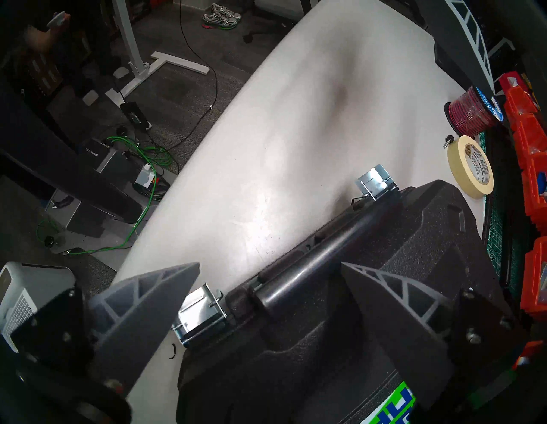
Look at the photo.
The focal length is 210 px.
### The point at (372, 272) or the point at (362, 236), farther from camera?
The point at (362, 236).

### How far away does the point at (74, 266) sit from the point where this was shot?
Roughly 34.5 in.

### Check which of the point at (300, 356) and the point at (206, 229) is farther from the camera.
The point at (206, 229).

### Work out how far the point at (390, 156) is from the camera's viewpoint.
Roughly 11.4 in.

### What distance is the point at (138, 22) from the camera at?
Roughly 54.4 in.

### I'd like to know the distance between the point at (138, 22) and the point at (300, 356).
Roughly 95.2 in.

